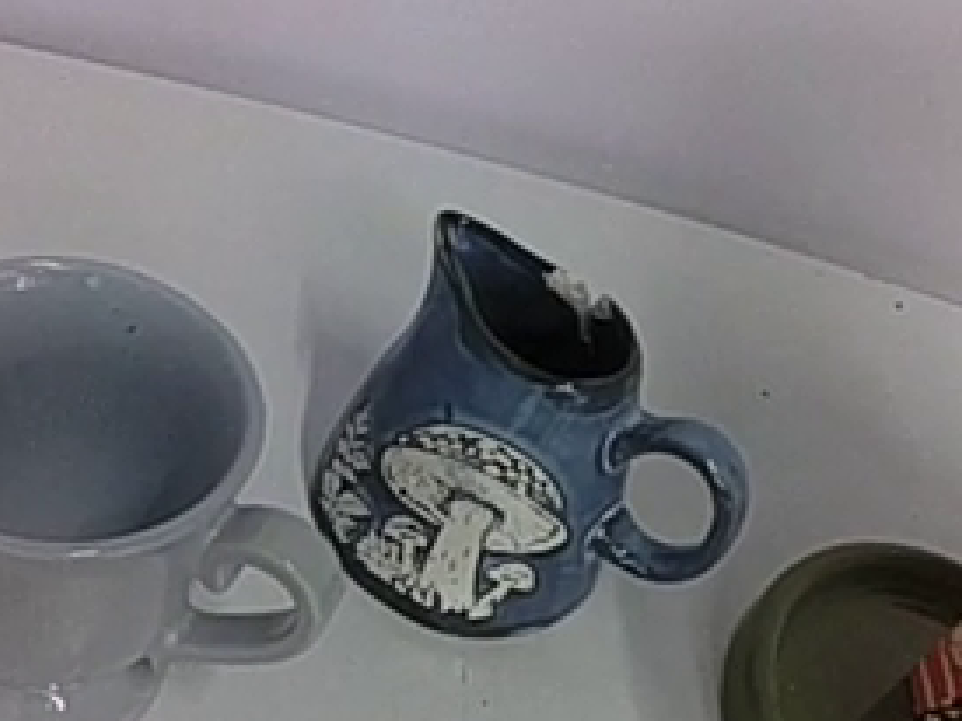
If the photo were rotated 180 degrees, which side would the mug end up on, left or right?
Right
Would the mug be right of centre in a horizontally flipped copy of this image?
Yes
